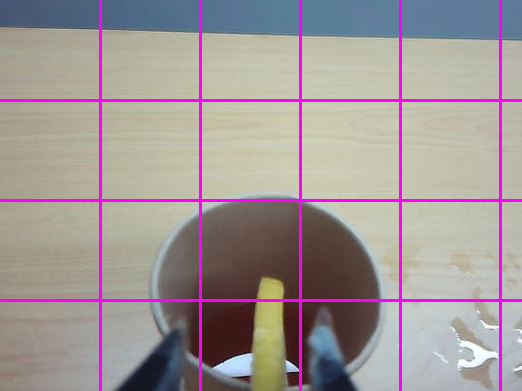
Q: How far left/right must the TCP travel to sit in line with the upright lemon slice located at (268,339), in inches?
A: Right by 0.2 inches
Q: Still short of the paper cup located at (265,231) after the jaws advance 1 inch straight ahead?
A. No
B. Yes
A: B.
